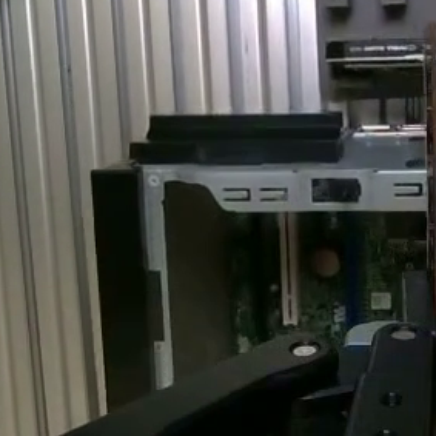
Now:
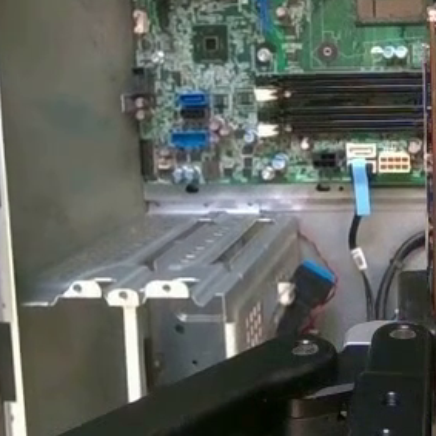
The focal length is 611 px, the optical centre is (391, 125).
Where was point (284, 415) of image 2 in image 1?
on the gripper
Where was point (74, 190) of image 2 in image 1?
out of view
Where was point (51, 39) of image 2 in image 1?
hidden
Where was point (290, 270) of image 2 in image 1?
out of view
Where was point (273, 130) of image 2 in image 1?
out of view
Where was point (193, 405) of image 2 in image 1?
on the gripper
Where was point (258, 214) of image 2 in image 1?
out of view
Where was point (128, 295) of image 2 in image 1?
out of view
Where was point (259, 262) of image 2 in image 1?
out of view
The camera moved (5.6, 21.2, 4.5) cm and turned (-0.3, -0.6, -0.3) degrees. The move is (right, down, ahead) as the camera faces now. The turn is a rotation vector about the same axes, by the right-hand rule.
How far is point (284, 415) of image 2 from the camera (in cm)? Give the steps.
In image 1: it moves with the camera, so can't triangulate
Estimated depth ≈ 10.5 cm
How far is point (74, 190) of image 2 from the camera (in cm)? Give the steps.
In image 1: out of view, so can't triangulate
Estimated depth ≈ 31.2 cm
